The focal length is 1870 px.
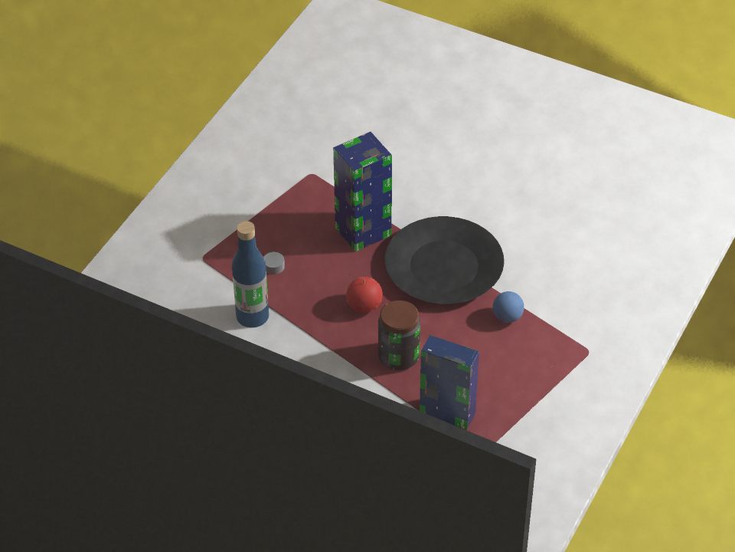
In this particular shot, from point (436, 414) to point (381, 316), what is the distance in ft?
0.639

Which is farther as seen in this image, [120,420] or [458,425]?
[458,425]

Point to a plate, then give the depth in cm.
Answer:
[444, 260], 348.7 cm

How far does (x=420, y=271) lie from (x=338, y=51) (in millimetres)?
644

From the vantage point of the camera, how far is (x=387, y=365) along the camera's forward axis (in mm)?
3307

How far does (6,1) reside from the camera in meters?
5.165

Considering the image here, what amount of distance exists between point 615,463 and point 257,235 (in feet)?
3.453

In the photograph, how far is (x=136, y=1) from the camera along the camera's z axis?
516.0 centimetres

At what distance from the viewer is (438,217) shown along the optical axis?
3.538m

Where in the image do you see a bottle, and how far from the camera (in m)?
[249, 279], 3.290 m

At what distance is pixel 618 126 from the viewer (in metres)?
3.738

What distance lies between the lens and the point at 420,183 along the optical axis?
142.99 inches

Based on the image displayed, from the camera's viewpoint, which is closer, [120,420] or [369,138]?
[120,420]

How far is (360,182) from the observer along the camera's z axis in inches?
133.09

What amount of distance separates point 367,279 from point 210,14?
76.05 inches

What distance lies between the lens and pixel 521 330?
11.073 ft

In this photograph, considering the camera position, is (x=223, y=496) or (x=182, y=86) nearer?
(x=223, y=496)

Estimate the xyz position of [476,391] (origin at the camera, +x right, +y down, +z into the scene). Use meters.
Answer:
(0.187, 0.197, 3.200)

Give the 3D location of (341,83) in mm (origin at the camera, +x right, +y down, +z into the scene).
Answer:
(-54, -392, 3827)
